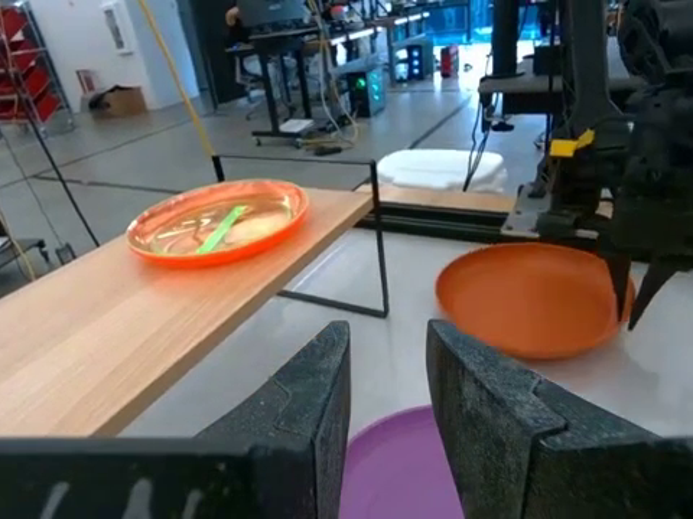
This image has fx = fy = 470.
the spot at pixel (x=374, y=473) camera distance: 0.342 metres
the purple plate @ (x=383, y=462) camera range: 0.349 metres
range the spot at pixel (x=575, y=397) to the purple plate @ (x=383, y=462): 0.310 metres
